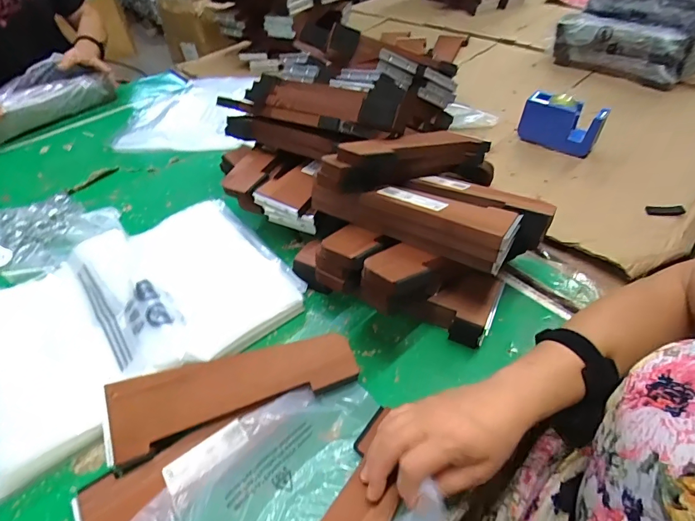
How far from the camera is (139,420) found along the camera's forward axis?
0.40 m

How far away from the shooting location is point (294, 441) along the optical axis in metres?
0.40

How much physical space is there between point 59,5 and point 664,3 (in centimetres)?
145.6

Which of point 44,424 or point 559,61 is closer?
point 44,424

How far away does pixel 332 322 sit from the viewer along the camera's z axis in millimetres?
511

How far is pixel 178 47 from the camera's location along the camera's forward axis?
1.20m

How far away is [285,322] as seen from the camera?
50.7 cm

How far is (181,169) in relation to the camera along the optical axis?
0.77m

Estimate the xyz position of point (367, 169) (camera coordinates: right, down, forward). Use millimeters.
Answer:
(23, -102, 450)

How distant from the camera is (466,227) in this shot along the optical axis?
0.40 m

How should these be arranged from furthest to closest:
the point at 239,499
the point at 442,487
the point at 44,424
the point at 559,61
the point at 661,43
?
the point at 559,61 → the point at 661,43 → the point at 44,424 → the point at 239,499 → the point at 442,487

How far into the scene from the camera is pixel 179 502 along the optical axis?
1.174 ft

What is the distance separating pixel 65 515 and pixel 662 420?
1.615 feet

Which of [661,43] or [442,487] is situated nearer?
[442,487]

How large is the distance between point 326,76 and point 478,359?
1.515 ft

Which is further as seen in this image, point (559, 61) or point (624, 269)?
point (559, 61)

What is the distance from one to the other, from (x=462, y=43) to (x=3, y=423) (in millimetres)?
1194

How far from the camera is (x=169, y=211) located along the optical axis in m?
0.70

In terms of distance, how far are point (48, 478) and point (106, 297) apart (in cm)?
20.4

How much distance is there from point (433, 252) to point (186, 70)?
3.220 feet

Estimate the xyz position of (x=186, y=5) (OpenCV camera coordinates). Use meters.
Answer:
(-0.440, -0.695, 1.099)

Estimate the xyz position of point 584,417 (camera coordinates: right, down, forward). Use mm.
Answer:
(222, 147, 377)

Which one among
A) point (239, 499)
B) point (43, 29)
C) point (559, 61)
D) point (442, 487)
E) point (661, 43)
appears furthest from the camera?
point (43, 29)
